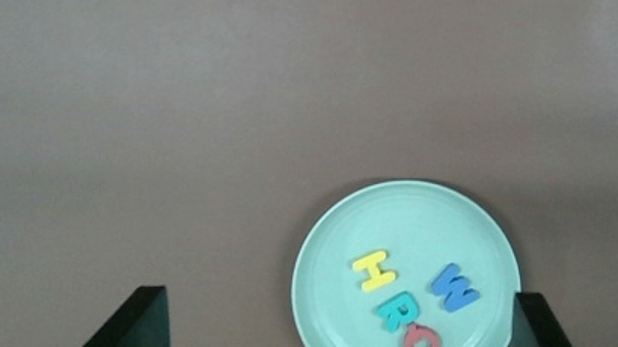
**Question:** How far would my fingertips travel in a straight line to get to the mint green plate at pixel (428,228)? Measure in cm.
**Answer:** 36.9

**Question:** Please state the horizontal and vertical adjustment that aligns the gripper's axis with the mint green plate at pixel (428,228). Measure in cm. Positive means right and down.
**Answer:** (5.5, 8.4)

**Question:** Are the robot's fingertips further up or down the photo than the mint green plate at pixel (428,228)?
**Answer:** down

